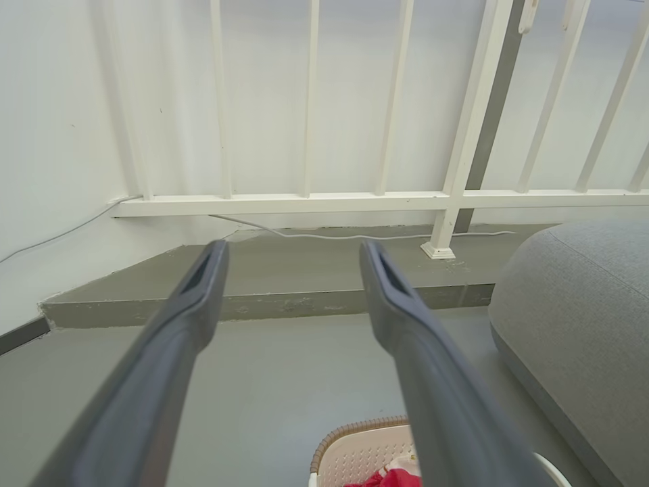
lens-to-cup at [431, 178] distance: No cup in this image
basket pixel: [353, 449]
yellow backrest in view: No
